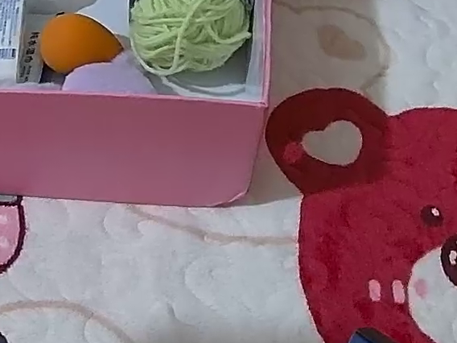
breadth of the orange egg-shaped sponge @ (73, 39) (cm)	5
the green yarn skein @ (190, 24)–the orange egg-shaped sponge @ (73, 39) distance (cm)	8
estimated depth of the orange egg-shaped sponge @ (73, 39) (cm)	36
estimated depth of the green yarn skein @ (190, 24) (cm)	32
